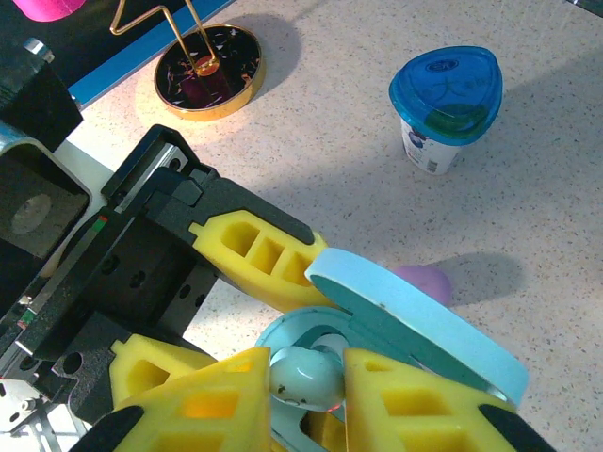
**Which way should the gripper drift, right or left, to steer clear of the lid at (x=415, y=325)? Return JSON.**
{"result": "left"}

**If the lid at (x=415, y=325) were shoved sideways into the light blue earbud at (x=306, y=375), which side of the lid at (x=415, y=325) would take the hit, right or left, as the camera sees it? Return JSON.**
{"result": "left"}

